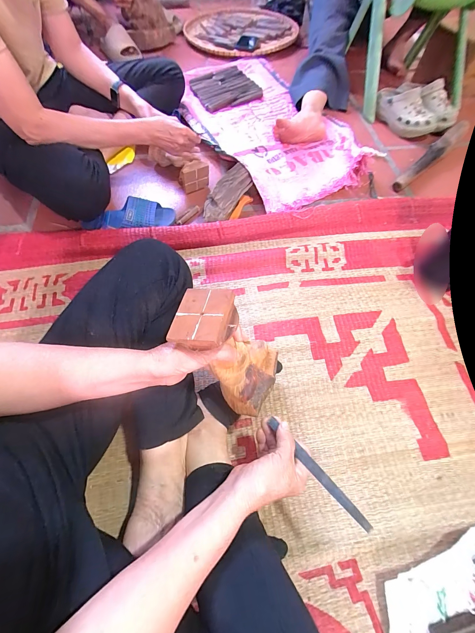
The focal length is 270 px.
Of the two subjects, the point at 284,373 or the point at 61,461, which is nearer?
the point at 61,461

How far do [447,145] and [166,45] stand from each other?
1.120 metres

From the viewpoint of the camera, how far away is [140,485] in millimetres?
380

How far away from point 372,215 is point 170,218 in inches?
19.81

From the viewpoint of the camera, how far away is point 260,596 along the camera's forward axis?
0.253 meters

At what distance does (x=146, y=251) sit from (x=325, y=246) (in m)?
0.432

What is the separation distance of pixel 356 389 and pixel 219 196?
20.72 inches

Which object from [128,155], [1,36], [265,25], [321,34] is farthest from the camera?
[265,25]

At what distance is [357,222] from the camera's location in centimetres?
67.7

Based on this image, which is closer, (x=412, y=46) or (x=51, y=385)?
(x=51, y=385)

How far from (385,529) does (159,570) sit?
33.2 centimetres

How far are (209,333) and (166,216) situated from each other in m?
0.480

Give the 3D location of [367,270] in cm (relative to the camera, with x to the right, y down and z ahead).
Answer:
(30.1, -10.6, 62.5)

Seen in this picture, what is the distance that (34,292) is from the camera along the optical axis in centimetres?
58.6

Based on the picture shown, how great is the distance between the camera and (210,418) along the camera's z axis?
42.7 cm

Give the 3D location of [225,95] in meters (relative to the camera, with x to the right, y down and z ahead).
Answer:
(-0.043, -0.762, 0.932)

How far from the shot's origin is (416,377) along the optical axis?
1.700ft

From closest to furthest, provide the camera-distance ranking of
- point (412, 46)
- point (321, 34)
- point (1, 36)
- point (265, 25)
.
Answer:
point (1, 36)
point (321, 34)
point (412, 46)
point (265, 25)

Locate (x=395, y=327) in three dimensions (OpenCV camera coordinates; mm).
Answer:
(327, 23, 561)

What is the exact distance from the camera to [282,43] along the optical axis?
1.130 metres

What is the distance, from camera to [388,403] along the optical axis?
496mm

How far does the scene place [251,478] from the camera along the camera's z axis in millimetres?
312

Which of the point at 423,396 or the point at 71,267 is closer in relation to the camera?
the point at 423,396
